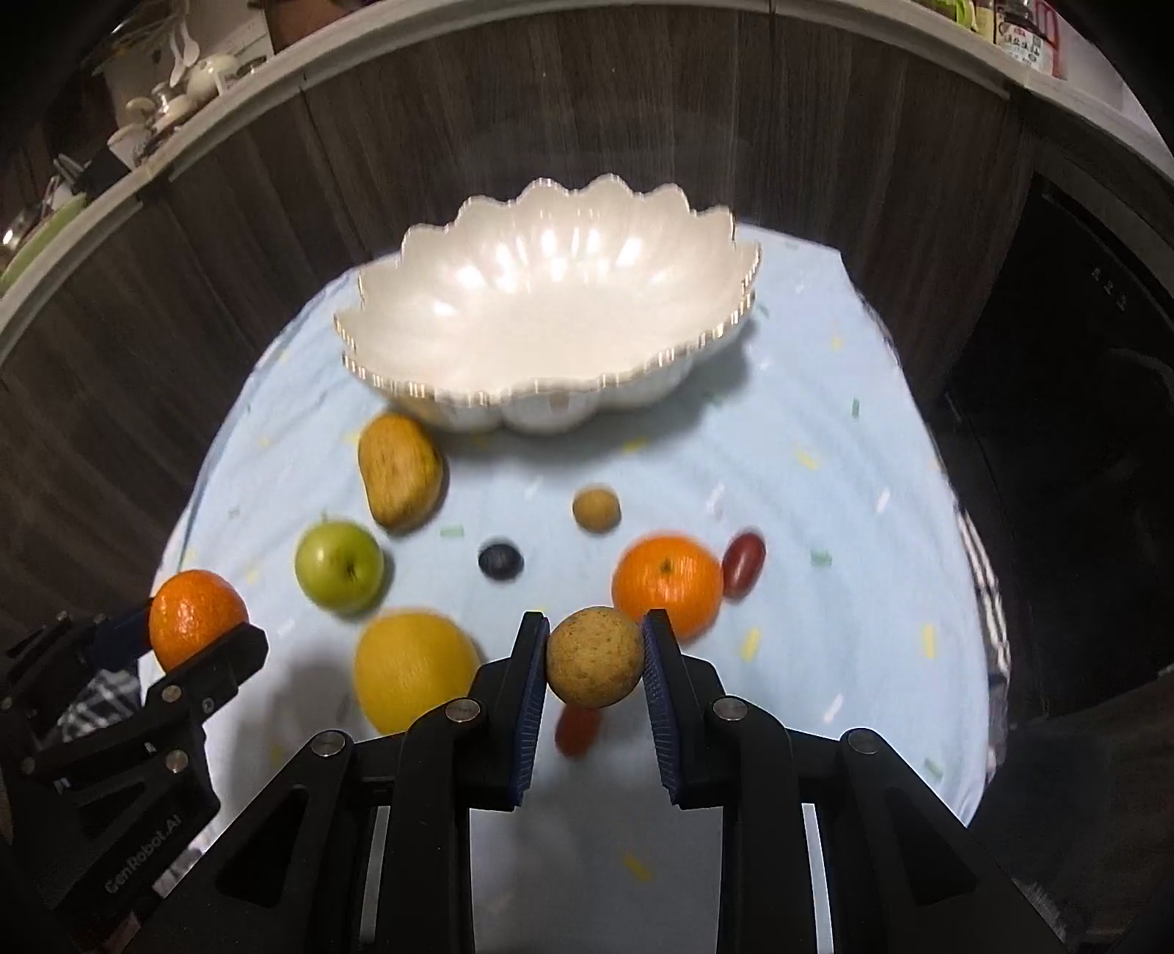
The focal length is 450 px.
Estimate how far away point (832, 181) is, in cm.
41.1
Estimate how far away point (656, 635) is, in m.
0.10
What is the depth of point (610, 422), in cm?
25.9
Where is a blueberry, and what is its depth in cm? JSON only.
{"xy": [499, 558], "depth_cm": 21.1}
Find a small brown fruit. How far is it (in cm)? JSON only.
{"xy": [596, 647], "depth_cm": 10.4}
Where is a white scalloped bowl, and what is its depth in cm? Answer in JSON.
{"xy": [536, 312], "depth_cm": 31.9}
